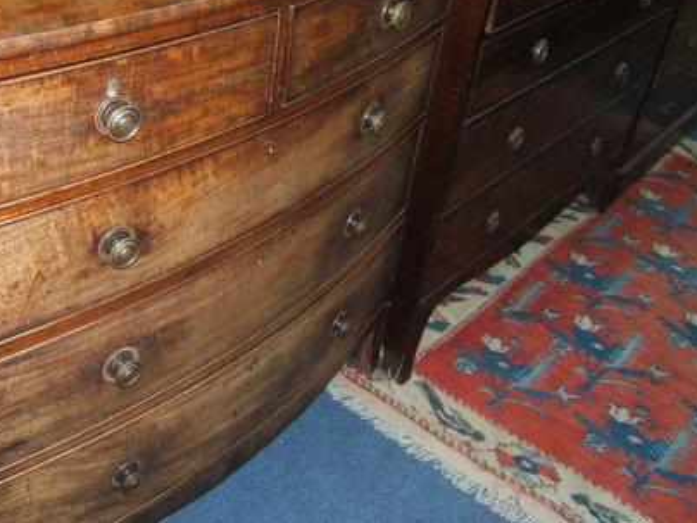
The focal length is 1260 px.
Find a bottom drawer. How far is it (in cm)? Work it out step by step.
Position in the image: (527, 192)
Edges: (421, 296), (640, 92)
Size in pixels = √((640 − 421)² + (296 − 92)²) = 299 px
Real size ≈ 66.1 cm
Distance = focal length × real size ÷ size in pixels = 1260 × 66.1 ÷ 299 = 278.5 cm
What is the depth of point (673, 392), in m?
2.769
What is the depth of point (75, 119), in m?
1.579
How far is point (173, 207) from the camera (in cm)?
176.2
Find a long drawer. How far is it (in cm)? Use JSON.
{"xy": [157, 214], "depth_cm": 174.6}
